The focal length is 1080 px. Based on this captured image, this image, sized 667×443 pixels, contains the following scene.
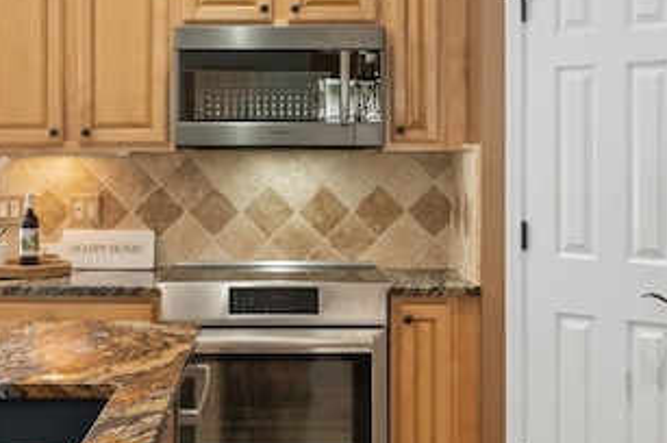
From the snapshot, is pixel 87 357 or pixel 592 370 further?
pixel 592 370

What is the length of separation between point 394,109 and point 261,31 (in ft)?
1.84

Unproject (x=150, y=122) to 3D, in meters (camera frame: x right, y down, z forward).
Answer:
(-0.67, -0.36, 3.94)

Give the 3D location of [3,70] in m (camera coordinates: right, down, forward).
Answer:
(-1.22, -0.56, 3.90)

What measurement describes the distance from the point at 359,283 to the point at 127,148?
100 cm

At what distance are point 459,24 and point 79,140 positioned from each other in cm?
145

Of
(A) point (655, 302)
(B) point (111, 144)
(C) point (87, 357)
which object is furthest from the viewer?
(B) point (111, 144)

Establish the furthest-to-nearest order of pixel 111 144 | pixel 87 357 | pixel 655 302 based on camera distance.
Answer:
pixel 111 144 > pixel 655 302 > pixel 87 357

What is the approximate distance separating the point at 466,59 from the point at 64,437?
94.2 inches

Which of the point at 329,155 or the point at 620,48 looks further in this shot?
the point at 329,155

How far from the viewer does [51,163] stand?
14.0 feet

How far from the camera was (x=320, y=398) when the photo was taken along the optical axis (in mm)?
3757

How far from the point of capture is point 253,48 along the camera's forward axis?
3.85 metres

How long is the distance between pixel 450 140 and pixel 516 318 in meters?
0.71

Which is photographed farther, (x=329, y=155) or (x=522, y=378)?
(x=329, y=155)

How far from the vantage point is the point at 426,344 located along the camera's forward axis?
379 cm

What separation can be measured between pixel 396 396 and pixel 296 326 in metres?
0.43

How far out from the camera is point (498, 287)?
3689 mm

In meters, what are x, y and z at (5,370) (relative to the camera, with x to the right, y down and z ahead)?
(-0.63, 0.29, 2.07)

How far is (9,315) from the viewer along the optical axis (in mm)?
3744

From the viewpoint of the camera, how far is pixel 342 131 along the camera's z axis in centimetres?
388

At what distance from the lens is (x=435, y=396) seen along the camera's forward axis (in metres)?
3.81

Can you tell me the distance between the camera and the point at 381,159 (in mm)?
4316
